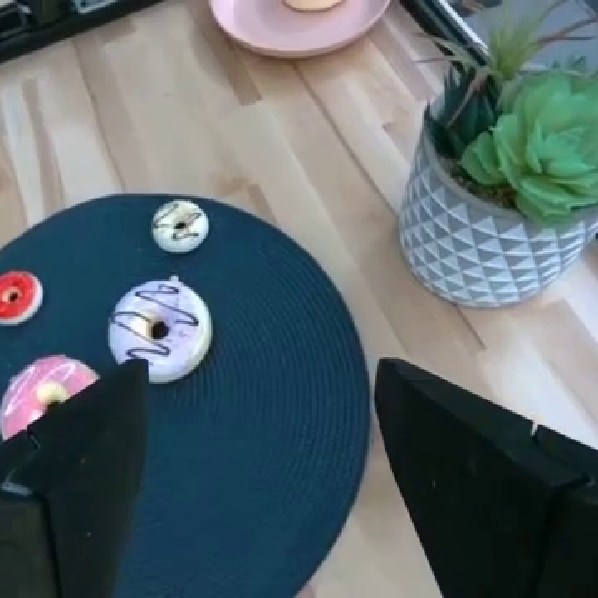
Sorting by position in the frame with the highest in the image listed first, which of the cream donut at (x=161, y=318) or the white donut at (x=180, y=221) comes first? Format: JSON
Answer:
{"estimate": "the white donut"}
Which way, left or right, should a helper shove the cream donut at (x=161, y=318), as seen by the camera, so the gap between it and the gripper shrinks? Format: JSON
Answer:
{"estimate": "right"}
If the arm reached for the image centre instead of the cream donut at (x=161, y=318), which way would it be off from the cream donut at (x=161, y=318), right or left? Format: JSON
Answer:
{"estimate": "right"}
